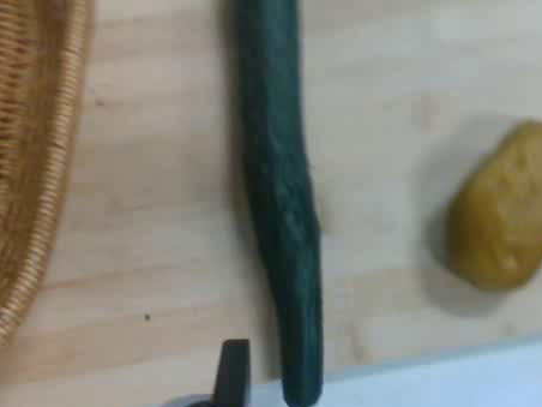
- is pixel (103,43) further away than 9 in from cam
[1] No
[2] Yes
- 2
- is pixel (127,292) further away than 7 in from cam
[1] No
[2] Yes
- 2
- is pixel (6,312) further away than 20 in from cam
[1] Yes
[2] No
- 2
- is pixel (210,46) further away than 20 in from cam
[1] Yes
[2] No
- 2
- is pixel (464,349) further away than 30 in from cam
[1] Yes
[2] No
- 2
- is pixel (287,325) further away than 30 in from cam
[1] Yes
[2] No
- 2
